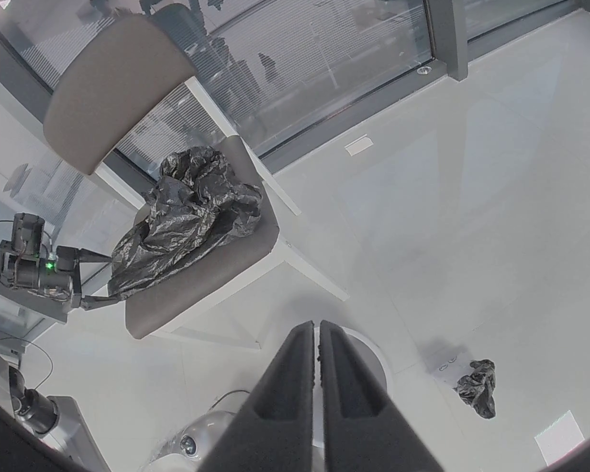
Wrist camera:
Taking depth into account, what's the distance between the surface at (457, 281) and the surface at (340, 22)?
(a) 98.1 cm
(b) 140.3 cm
(a)

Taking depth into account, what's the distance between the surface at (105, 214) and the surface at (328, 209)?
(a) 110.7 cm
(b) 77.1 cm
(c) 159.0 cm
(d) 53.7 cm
(a)

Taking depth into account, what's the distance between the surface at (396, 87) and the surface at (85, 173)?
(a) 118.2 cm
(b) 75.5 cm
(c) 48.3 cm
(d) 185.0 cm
(a)

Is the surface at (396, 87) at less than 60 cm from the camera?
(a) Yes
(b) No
(b)

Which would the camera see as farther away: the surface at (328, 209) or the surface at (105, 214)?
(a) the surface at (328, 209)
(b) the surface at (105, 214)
(b)

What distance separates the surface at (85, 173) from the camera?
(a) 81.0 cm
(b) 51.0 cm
(b)

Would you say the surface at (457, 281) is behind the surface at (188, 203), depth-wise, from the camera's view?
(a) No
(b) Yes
(b)

